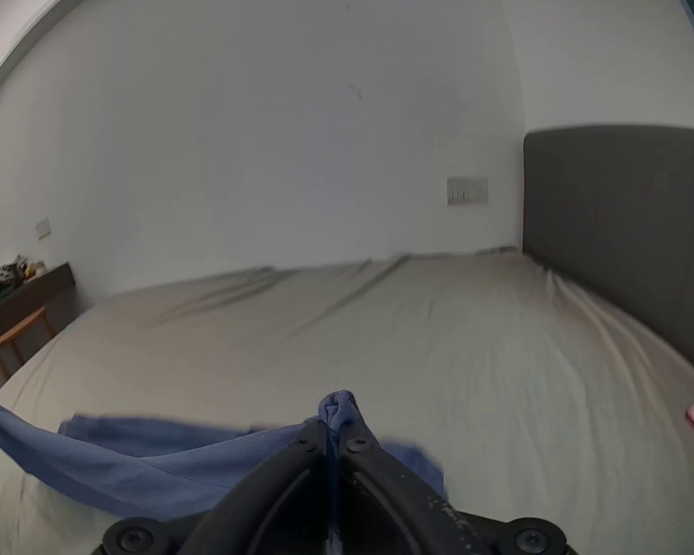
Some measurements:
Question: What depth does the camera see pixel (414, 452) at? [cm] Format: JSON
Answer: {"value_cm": 29.4}

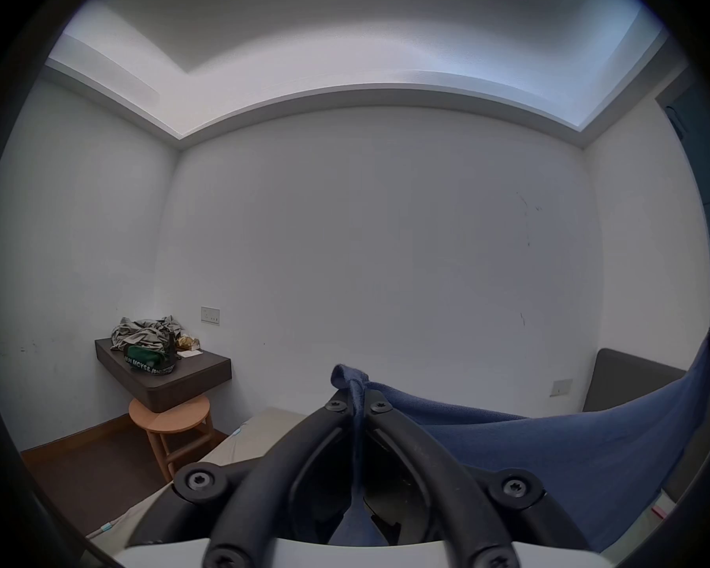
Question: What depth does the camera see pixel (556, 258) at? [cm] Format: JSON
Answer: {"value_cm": 88.1}

